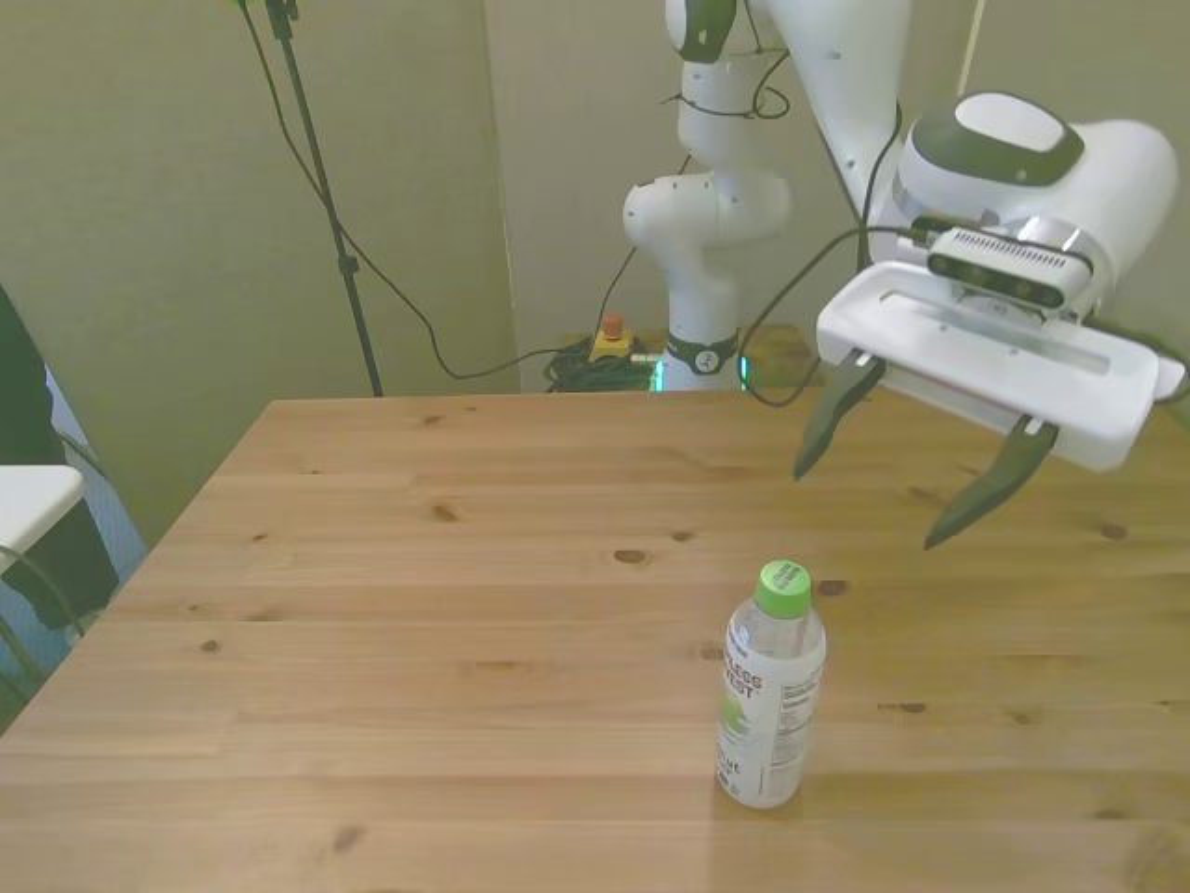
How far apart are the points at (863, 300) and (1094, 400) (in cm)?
15.3
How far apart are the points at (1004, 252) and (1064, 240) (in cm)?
3.3
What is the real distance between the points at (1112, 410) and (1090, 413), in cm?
1.1
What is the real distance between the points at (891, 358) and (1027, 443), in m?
0.096
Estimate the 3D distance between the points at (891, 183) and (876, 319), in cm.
13.3
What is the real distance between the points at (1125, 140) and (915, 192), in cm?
13.2
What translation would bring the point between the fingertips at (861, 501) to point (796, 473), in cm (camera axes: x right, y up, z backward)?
-3.0, 1.5, -3.1
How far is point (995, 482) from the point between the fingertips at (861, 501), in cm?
7.1
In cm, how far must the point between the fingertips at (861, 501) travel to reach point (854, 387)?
8.0
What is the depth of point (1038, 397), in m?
0.416
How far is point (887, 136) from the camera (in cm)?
65.5
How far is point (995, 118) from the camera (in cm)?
49.0
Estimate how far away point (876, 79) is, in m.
0.639
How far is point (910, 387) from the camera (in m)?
0.481
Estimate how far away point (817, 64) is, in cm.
63.9
